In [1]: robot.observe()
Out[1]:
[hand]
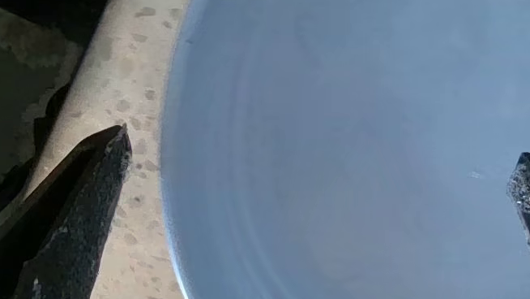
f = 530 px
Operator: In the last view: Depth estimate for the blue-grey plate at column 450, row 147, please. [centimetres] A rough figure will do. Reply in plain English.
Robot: 16 centimeters, roughly.
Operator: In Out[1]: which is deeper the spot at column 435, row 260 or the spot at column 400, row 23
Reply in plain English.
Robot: The spot at column 435, row 260 is further.
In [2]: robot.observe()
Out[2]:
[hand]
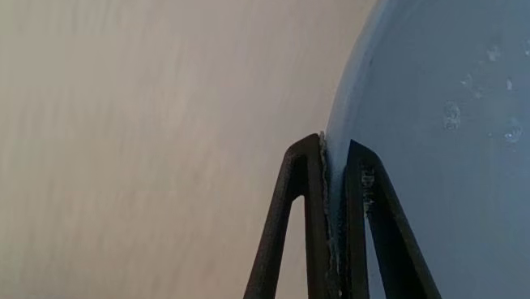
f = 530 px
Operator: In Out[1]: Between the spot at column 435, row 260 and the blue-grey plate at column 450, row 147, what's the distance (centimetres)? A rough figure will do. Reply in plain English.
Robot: roughly 4 centimeters
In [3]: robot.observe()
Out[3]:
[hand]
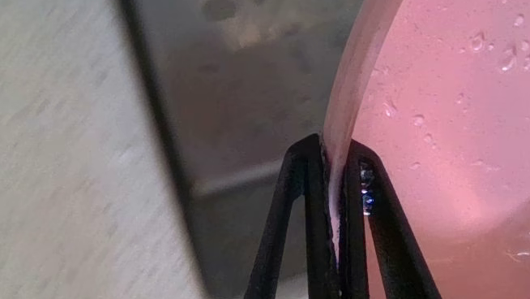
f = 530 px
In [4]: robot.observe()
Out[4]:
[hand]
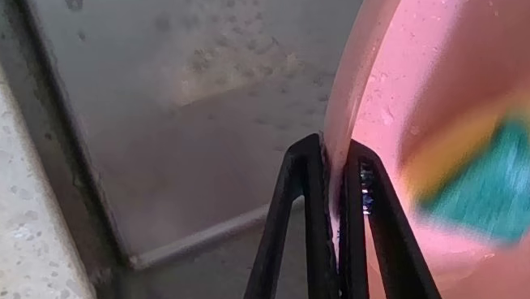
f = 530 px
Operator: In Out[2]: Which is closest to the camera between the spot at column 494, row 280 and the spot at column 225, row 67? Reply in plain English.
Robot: I'd say the spot at column 494, row 280.
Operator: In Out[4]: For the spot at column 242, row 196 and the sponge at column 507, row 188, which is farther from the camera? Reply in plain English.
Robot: It would be the spot at column 242, row 196.
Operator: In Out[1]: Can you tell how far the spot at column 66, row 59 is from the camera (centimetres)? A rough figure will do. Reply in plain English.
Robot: Around 13 centimeters.
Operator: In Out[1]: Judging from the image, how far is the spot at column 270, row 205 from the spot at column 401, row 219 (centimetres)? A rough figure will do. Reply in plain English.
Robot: About 4 centimeters, straight-line.
